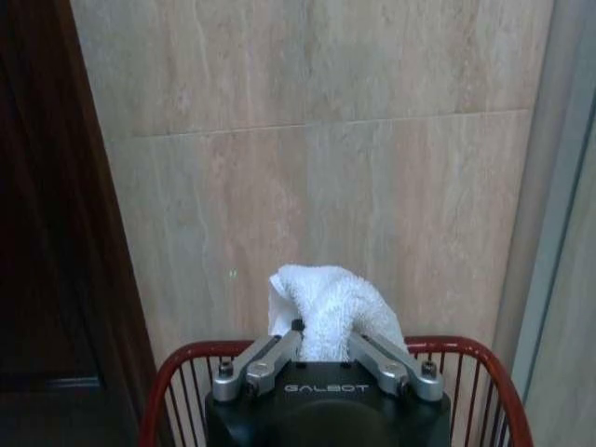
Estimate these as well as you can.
distance camera to the hamper at (471, 358) = 14.9 in.
the spot at pixel (432, 106) depth = 12.8 in.
the wall at (318, 158) camera distance = 13.7 in.
range to the spot at pixel (343, 35) = 12.3 in.
